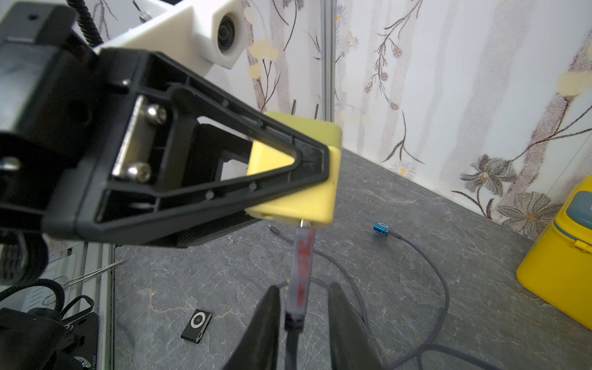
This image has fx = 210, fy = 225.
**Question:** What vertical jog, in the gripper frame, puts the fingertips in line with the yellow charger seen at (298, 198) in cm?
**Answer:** up: 4.4 cm

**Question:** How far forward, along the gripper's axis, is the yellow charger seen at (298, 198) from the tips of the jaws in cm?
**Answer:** 1.0 cm

